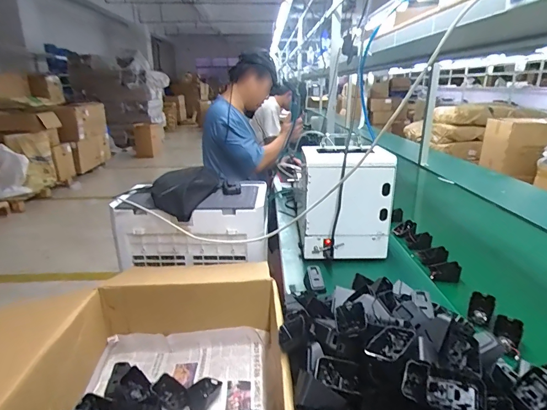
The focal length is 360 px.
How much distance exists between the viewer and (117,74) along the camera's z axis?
245.4cm

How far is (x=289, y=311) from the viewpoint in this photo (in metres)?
0.700

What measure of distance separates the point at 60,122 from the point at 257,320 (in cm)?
187.4

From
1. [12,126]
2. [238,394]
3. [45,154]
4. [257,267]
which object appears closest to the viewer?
[238,394]

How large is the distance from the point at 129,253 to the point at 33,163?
144.0cm

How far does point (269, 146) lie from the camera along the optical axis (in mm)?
1644

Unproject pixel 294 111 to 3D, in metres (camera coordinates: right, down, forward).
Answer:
(0.102, -0.451, 1.732)

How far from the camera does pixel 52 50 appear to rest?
74.76 inches

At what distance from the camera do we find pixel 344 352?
546 millimetres

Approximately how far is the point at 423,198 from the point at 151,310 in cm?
180.5

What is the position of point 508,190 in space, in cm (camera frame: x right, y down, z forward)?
(109.6, -6.6, 168.7)

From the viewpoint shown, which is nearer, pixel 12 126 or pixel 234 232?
pixel 234 232

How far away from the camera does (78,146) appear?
2.307m

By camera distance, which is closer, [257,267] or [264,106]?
[257,267]

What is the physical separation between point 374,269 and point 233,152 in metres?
0.856

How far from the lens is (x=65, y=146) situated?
7.278 feet

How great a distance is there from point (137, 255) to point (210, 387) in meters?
0.436

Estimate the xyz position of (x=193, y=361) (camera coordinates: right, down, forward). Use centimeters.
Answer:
(-16.9, 33.3, 76.6)

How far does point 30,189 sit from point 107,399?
1.821 metres

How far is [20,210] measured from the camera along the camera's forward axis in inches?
78.62

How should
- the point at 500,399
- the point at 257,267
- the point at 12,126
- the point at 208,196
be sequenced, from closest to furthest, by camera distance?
1. the point at 500,399
2. the point at 257,267
3. the point at 208,196
4. the point at 12,126

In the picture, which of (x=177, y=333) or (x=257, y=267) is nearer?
(x=177, y=333)

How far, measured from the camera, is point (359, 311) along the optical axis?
0.562 m
